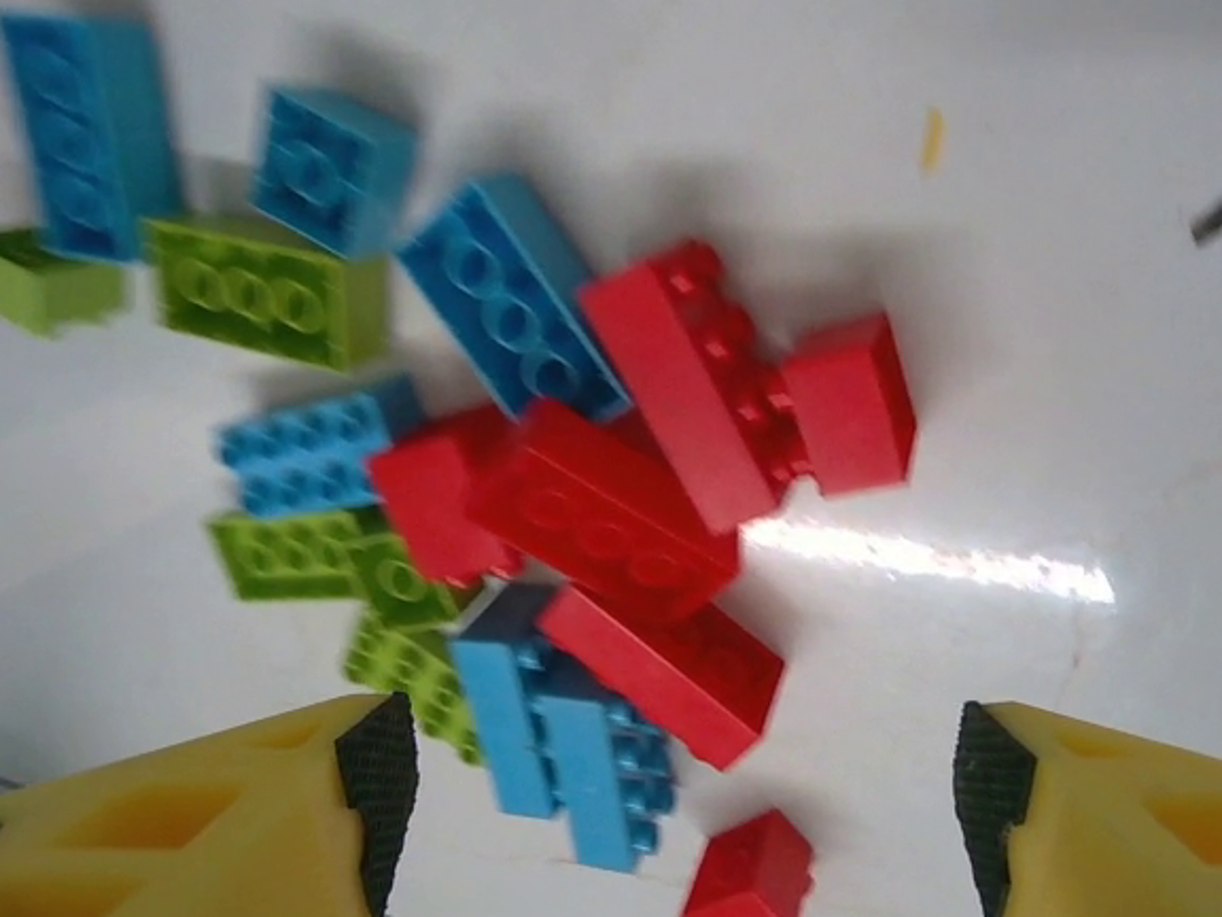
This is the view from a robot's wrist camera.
Operator: When pixel columns are numbered from the left, which object has the smaller column index, the blue brick at (336,162) or the blue lego at (88,73)?
Robot: The blue lego
Operator: Which way should the camera pan to bring the blue brick at (336,162) to the middle of the frame: right or left?
Robot: Left
Operator: If x were measured leftward from the right edge, which of the blue lego at (88,73) and the image centre would have the higher x, the object or the centre?
Robot: The object
